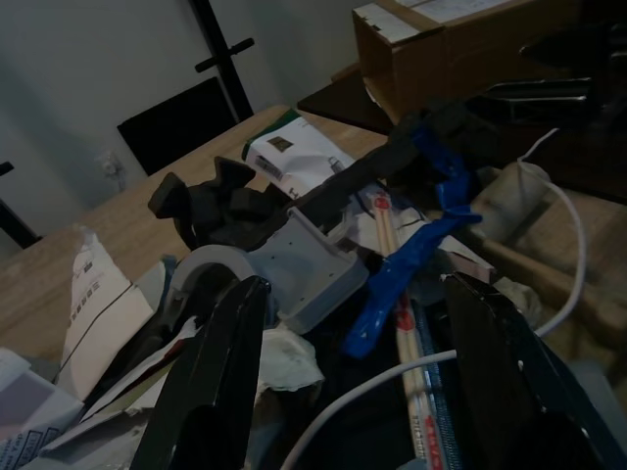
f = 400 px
The picture puts point column 272, row 195 at a depth of 298 millimeters.
Point column 414, row 228 lies at roughly 246 millimeters from the camera.
From where the picture was taken, point column 401, row 301 is about 200 millimeters away.
The picture puts point column 332, row 113 at a depth of 569 millimeters.
From the viewpoint of this photo, point column 132, row 295 is 214 millimeters away.
